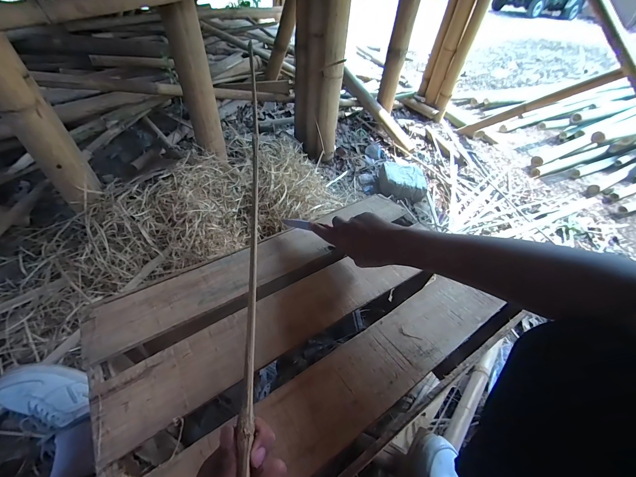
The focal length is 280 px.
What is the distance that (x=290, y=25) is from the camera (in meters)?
1.295

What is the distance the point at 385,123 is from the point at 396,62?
29.5 centimetres

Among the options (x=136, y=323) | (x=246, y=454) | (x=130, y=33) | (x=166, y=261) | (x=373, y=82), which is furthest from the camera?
(x=373, y=82)

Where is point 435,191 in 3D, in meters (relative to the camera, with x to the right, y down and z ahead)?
(0.591, -0.237, 1.384)

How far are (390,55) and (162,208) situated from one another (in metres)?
1.330

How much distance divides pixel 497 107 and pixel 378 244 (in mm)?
2329

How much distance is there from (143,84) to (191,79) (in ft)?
0.827

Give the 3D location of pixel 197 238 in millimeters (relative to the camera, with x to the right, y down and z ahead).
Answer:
(-355, -1, 813)

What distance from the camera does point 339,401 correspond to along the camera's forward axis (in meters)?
0.324

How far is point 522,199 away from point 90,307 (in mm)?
1732

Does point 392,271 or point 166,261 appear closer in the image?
point 392,271

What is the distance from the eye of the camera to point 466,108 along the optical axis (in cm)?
221.8

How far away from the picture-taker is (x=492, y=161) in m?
1.665

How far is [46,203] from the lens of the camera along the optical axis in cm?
107.9

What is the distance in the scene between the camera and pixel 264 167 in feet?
3.658

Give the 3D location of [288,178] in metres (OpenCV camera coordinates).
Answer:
(-0.117, -0.237, 1.082)

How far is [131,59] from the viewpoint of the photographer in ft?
4.283

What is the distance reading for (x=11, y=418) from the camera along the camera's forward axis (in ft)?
1.908

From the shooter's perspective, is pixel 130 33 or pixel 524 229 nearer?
pixel 524 229

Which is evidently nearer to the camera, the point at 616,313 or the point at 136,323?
the point at 616,313

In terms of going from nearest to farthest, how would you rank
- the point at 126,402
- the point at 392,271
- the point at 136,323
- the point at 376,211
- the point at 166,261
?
the point at 126,402
the point at 136,323
the point at 392,271
the point at 376,211
the point at 166,261

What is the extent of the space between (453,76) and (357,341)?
191.1 centimetres

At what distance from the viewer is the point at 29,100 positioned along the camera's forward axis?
0.651 metres
